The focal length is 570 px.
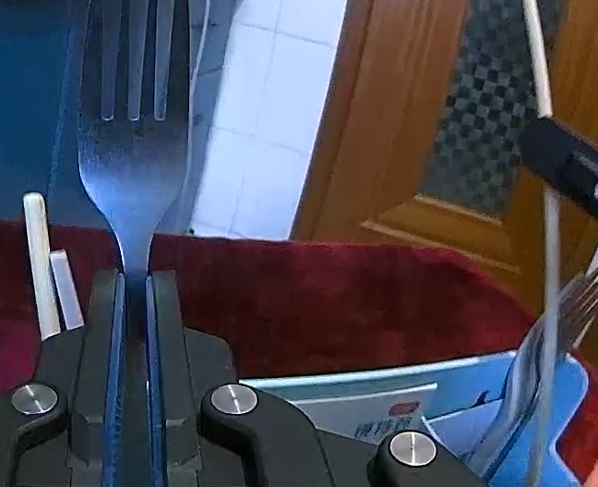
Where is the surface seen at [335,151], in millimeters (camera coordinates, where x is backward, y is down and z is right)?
(-1479, -236, 98)

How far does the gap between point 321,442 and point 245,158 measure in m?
1.51

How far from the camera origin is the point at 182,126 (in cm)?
12.3

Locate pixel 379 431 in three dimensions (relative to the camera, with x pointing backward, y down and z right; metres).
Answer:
(-0.186, 0.063, 0.030)

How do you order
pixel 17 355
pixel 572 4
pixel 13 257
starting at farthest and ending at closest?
pixel 572 4 > pixel 13 257 > pixel 17 355

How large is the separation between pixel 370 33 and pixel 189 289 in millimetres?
1127

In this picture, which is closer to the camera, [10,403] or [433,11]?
[10,403]

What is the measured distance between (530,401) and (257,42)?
4.483 feet

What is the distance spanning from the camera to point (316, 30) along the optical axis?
1.39 m

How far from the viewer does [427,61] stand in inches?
52.92

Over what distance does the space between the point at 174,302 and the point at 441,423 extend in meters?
0.13

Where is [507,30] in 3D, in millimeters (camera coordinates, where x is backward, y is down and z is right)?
(-1289, -487, 545)

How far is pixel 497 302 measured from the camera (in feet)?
1.55

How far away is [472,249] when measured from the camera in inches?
59.91

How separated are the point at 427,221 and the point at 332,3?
2.015ft

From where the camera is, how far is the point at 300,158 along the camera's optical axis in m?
1.53

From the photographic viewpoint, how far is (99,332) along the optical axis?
3.74 inches

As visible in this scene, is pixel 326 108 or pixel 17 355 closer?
pixel 17 355

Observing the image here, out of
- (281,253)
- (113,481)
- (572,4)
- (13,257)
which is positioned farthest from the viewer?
(572,4)

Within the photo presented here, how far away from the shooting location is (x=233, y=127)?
1.53m

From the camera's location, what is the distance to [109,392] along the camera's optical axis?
0.275 ft

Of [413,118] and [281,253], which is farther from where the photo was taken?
[413,118]

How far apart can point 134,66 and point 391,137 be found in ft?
4.47
